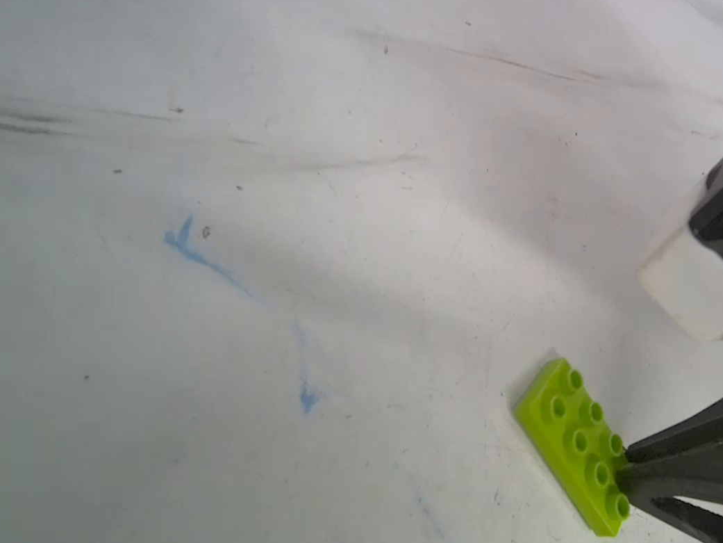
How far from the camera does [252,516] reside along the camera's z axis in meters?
0.13

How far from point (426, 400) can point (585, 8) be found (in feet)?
0.83

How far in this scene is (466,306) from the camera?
17.7 centimetres

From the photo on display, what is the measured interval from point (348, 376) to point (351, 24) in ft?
0.41

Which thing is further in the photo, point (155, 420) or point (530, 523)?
point (530, 523)

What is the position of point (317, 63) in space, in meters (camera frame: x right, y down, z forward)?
(-0.012, -0.068, 0.179)

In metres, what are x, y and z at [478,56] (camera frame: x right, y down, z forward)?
(0.056, -0.093, 0.217)

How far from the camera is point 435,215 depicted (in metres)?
0.18

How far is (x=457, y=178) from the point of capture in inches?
7.56

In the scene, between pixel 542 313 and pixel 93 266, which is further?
pixel 542 313

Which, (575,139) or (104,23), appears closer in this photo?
(104,23)

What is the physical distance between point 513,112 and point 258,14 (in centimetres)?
11.2

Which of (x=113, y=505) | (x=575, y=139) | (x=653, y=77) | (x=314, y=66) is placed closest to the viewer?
(x=113, y=505)

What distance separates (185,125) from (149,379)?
2.65 inches

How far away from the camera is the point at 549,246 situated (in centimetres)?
20.4

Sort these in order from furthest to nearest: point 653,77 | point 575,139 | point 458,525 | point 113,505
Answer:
point 653,77 → point 575,139 → point 458,525 → point 113,505

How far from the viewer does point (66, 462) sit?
0.405 feet

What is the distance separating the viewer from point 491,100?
0.21m

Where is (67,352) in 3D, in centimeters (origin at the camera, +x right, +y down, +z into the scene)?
(-6.3, 1.8, 13.0)

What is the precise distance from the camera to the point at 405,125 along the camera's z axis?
18.8cm

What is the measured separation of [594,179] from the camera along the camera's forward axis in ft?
0.76

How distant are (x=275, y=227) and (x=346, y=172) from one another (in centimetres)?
3.2

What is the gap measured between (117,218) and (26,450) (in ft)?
0.17
